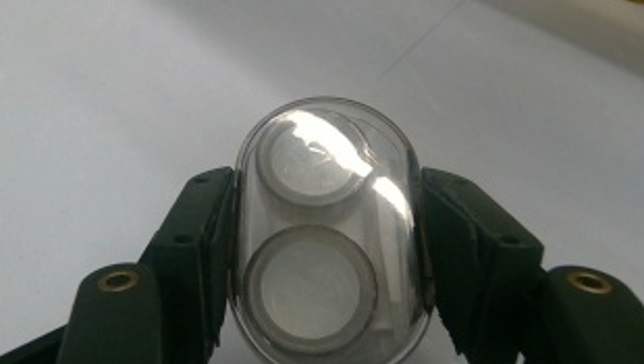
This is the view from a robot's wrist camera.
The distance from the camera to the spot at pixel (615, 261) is 14cm.
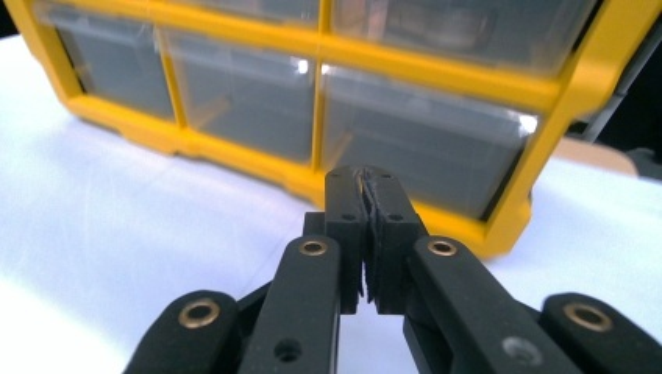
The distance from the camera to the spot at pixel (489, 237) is 20cm.
